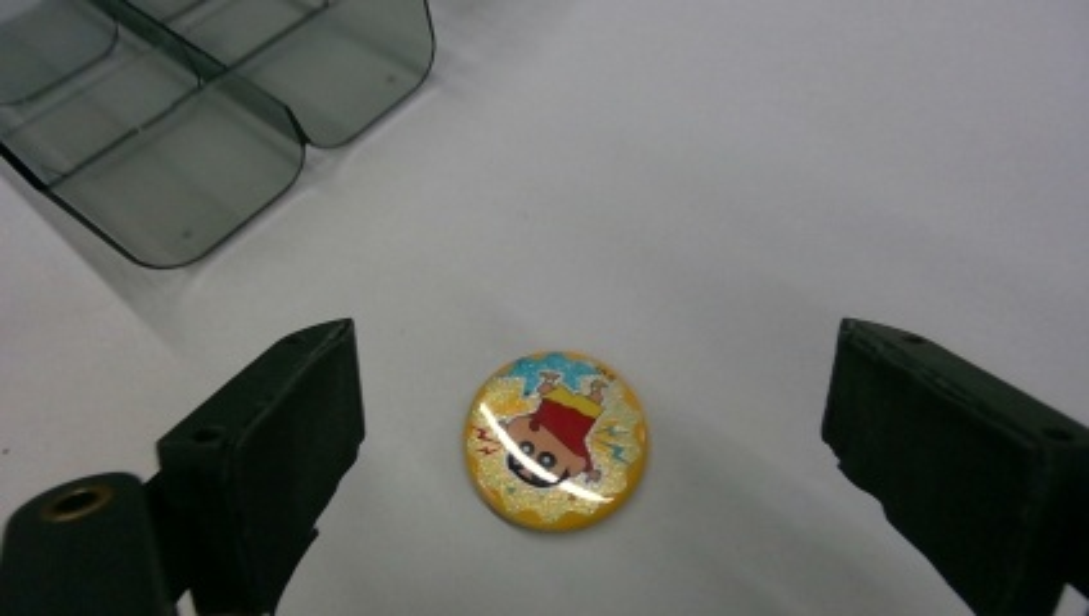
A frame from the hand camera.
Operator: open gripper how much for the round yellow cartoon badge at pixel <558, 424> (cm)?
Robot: 4.3
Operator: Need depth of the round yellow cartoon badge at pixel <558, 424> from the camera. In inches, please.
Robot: 5.2
